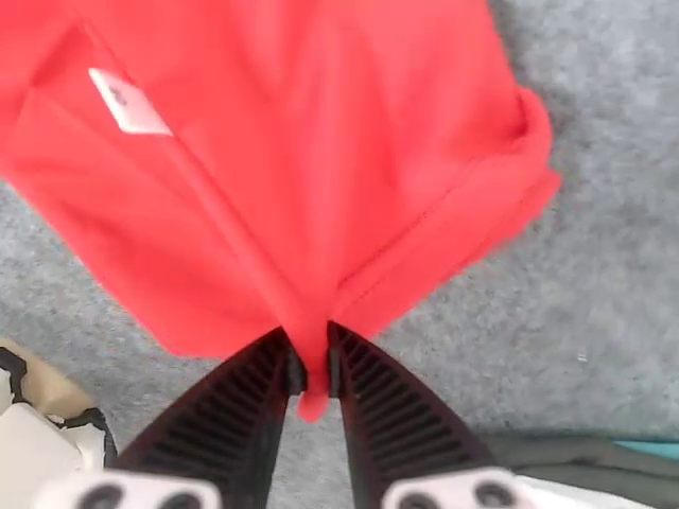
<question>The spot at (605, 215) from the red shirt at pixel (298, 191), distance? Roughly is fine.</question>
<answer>5 in</answer>
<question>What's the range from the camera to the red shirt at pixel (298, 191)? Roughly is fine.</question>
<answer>7 in</answer>
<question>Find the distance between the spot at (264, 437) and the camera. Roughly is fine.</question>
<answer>4 in</answer>
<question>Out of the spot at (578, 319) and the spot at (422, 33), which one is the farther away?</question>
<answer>the spot at (578, 319)</answer>
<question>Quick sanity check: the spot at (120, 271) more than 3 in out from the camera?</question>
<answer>yes</answer>
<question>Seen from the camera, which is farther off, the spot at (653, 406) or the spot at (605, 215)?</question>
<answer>the spot at (653, 406)</answer>
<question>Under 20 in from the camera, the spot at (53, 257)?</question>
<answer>yes</answer>
